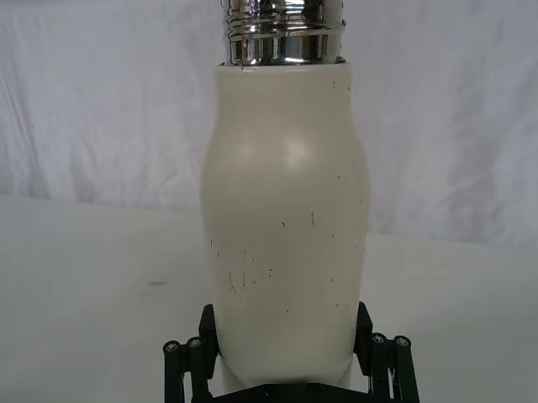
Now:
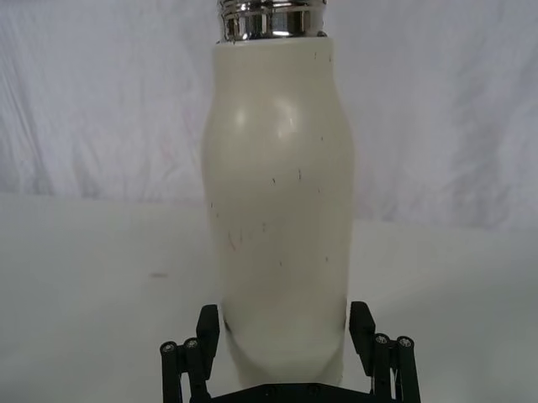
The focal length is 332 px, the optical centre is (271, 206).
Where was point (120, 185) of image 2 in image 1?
[117, 189]
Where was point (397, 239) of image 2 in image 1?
[395, 253]
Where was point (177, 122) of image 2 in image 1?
[178, 128]
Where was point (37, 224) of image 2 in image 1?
[32, 228]
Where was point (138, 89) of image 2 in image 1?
[139, 94]
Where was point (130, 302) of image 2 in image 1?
[127, 312]
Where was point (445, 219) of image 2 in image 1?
[442, 233]
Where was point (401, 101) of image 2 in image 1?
[401, 116]
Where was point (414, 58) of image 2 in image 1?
[415, 74]
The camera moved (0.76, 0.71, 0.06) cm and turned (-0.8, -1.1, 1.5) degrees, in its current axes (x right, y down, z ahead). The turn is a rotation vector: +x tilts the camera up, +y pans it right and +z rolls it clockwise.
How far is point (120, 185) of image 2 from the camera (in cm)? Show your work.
In image 1: (117, 189)
Lens distortion: small
With the camera's turn undone = (117, 189) rotated by (0.8, 1.1, -1.5) degrees = (124, 188)
Disparity in x = 124 - 120 = 4 px, too small to triangulate
Estimated depth ≈ 59.8 cm
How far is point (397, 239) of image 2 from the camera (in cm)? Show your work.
In image 1: (395, 253)
Lens distortion: small
With the camera's turn undone = (395, 253) rotated by (0.8, 1.1, -1.5) degrees = (403, 245)
Disparity in x = 403 - 397 = 6 px, too small to triangulate
Estimated depth ≈ 38.3 cm
